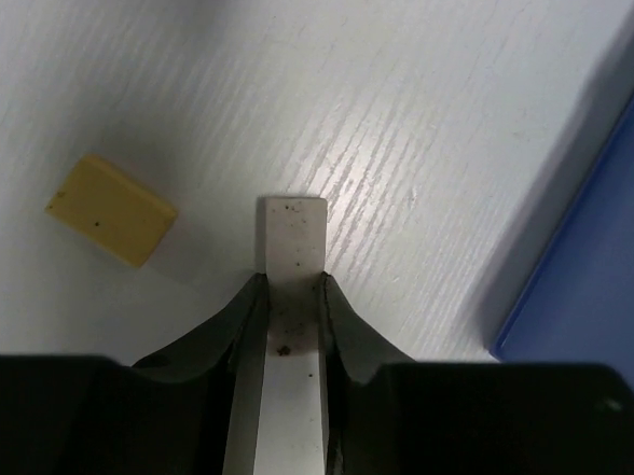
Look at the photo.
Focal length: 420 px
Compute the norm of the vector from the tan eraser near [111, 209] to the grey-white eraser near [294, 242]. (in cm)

5.8 centimetres

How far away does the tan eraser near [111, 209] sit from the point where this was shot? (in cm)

12.8 centimetres

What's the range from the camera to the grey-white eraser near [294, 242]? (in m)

0.144 metres

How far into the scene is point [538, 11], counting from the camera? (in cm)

15.5 centimetres

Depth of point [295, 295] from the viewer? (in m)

0.146 metres

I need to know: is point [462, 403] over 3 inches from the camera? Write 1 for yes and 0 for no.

0

